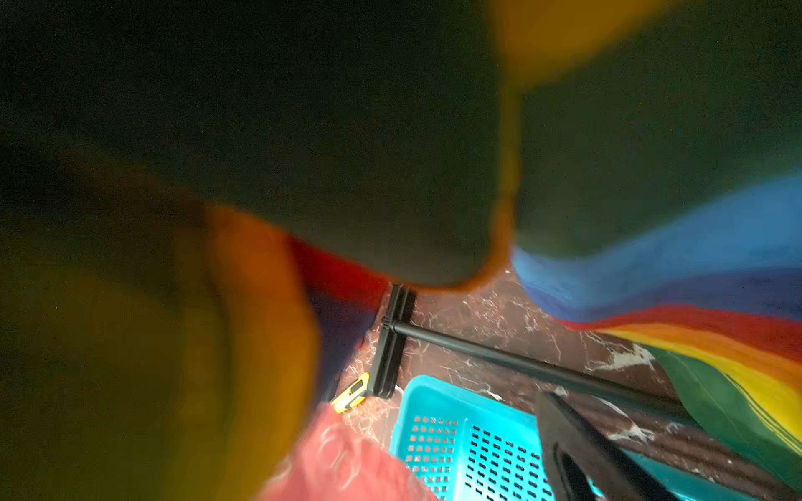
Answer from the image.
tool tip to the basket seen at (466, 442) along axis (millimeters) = 174
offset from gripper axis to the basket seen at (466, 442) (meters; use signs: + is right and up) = +0.10, -0.31
